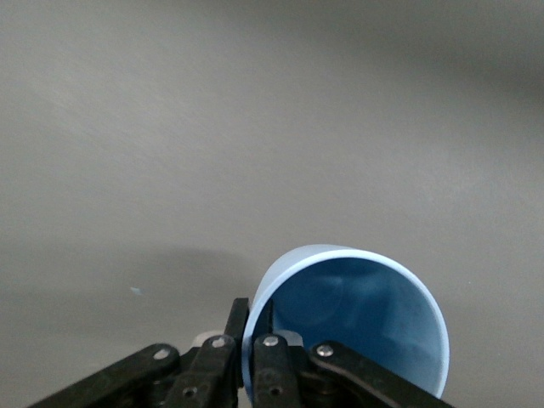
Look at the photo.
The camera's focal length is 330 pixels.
Of the cup at (357, 315) and the spot at (266, 189), is the latter farther from the camera? True or false?
True
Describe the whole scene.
Black gripper fingers with metal screws reach in from the bottom of the photo, next to a tilted light blue cup with its open end showing. Behind them is a plain grey surface with soft shadows and a tiny pale speck.
please estimate depth for the spot at (484, 220)
13.7 in
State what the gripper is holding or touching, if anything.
The gripper is holding a light blue cup by its side.
Is the spot at (246, 331) less than 10 in from the camera? True or false?
True
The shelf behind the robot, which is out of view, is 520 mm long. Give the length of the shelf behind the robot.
520 mm
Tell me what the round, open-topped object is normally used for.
It is normally used for holding drinks.
